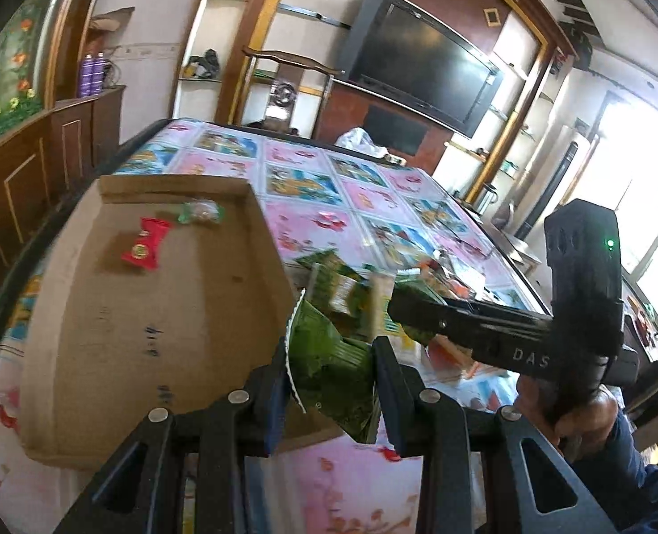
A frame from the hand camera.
### Camera-to-point at [178, 185] range?
That's 28.8 cm.

### Who is nearer to the camera, the point at [270, 180] or the point at [197, 283]?
The point at [197, 283], by the look of it.

### What's the distance from my viewpoint to the point at [223, 366]?
17.8 cm from the camera.

### Looking at this photo, is the point at [540, 275] farther from the camera than the point at [367, 482]?
Yes

### Depth estimate for the point at [141, 229], please.
I'd say 24.4 cm.

